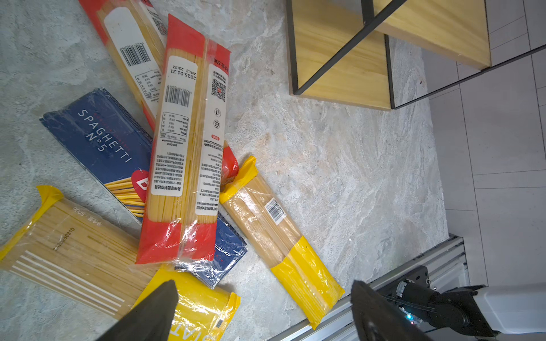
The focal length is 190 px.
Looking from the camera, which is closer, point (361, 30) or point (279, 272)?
point (361, 30)

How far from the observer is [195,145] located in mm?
241

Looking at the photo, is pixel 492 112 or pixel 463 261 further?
pixel 463 261

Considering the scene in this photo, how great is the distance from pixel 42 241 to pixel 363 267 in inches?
20.45

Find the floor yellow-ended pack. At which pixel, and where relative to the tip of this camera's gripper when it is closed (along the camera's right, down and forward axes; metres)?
(280, 236), offset (0.023, 0.042, 0.221)

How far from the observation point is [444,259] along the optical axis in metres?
0.541

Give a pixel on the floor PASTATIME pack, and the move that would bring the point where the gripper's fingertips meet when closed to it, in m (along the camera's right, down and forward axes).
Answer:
(74, 260), offset (-0.211, 0.034, 0.113)

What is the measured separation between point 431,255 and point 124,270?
695 millimetres

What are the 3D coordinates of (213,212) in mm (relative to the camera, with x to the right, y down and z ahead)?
(-69, 44, 252)

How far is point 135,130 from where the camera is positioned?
0.238 meters

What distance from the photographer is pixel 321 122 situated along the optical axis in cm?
39.9

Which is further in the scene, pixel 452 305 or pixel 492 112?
pixel 492 112

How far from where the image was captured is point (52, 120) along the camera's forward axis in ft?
0.661

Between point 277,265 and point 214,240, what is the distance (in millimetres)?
120

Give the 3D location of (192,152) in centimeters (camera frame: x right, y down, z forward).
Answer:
(-9.3, -3.0, 24.0)

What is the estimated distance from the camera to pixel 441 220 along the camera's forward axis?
0.568m

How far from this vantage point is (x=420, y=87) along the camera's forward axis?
1.839 feet

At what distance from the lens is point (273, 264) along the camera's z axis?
0.314 m

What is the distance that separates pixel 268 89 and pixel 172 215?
0.849 ft
